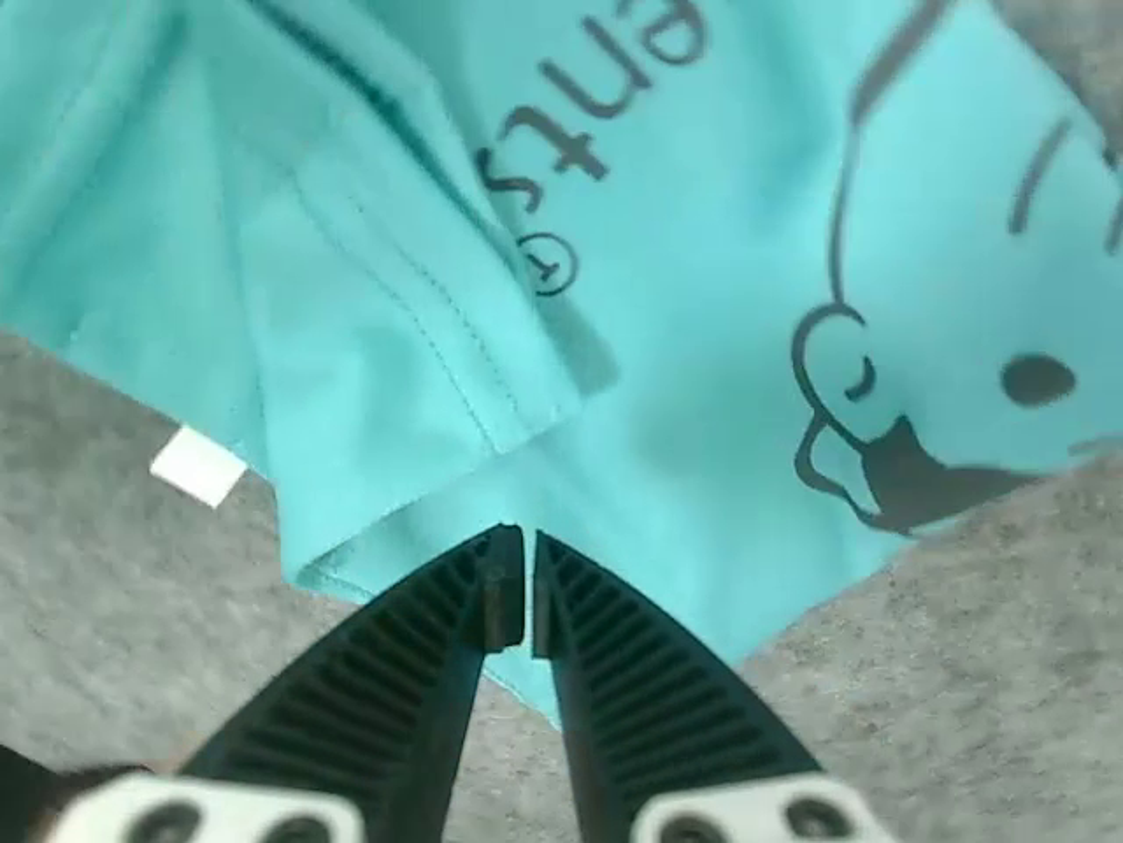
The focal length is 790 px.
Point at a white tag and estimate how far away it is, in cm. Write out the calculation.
Location: (197, 468)
Edges: (163, 446), (232, 487)
Size in the image = √((232 − 163)² + (487 − 446)²) = 80 px
Real size ≈ 1.8 cm
Distance from the camera = focal length × real size ÷ size in the image = 790 × 1.8 ÷ 80 = 17.8 cm
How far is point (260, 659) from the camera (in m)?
0.225
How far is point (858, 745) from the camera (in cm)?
23.4
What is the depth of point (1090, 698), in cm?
21.9
